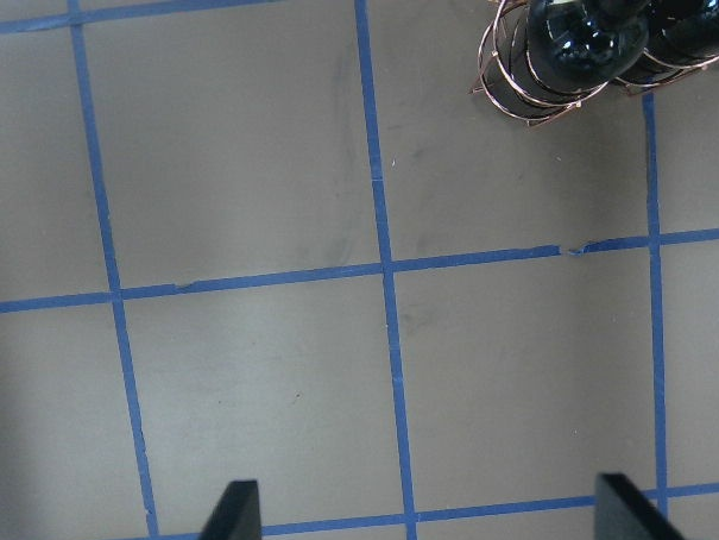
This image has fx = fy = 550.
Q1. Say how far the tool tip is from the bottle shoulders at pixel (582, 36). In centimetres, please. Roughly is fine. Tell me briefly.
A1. It measures 26 cm.

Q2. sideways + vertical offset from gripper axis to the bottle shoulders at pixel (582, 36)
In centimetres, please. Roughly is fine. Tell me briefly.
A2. Move 10 cm right and 18 cm up.

